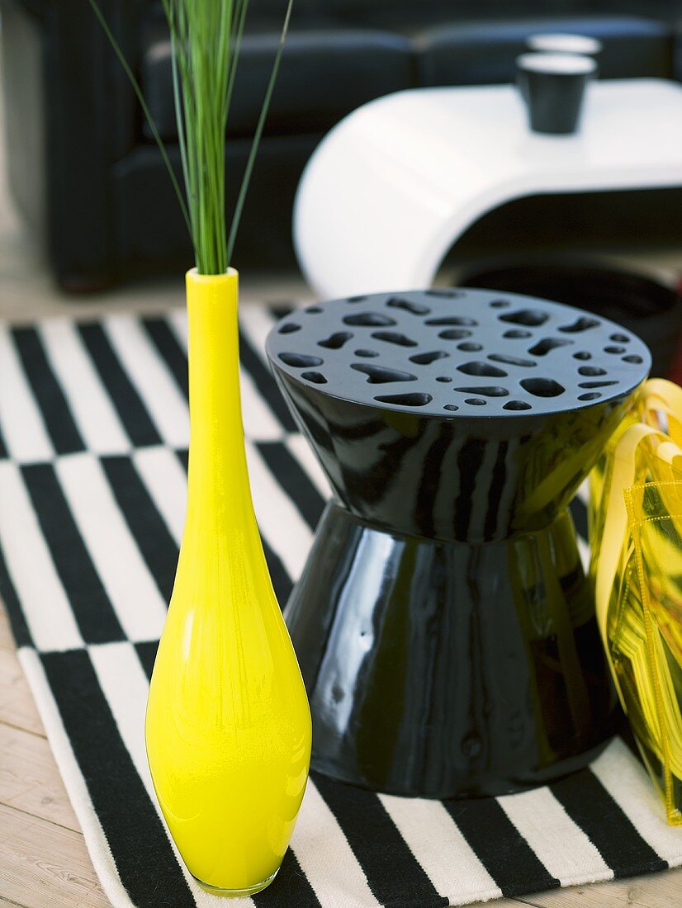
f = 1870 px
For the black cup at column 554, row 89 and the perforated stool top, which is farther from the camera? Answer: Looks like the black cup.
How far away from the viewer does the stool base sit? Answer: 192 cm or so.
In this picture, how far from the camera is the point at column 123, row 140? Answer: Approximately 325 cm.
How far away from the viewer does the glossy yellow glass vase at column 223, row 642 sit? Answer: 169 cm.
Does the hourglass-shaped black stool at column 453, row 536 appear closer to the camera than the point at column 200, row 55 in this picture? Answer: No.
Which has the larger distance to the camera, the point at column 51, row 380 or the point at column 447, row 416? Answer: The point at column 51, row 380 is further away.
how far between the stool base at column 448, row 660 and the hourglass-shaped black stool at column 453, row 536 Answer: Estimated: 13 cm.
